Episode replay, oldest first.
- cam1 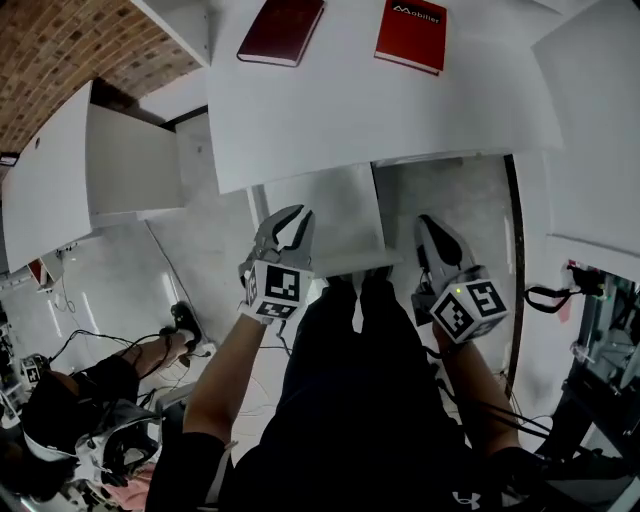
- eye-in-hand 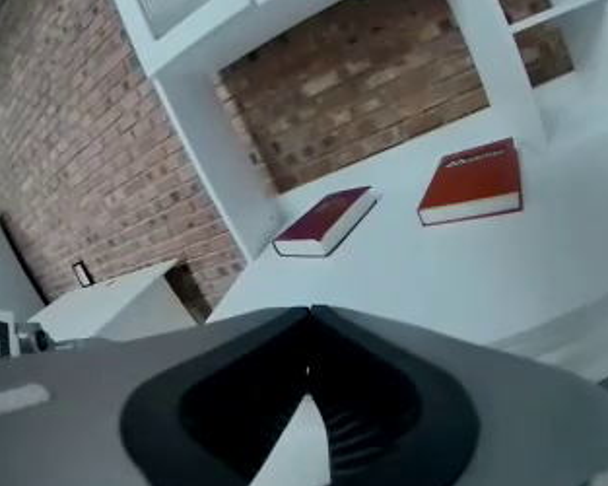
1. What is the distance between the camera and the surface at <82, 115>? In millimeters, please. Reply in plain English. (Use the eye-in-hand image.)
The estimated depth of the surface at <82, 115> from the camera is 1005 mm.
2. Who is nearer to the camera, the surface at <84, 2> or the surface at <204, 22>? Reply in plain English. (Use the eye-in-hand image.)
When the surface at <84, 2> and the surface at <204, 22> are compared by distance to the camera, the closer is the surface at <204, 22>.
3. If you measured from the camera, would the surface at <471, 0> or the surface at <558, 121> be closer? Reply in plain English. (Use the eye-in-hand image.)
The surface at <471, 0> and the surface at <558, 121> differ in depth, and the closer of them is the surface at <471, 0>.
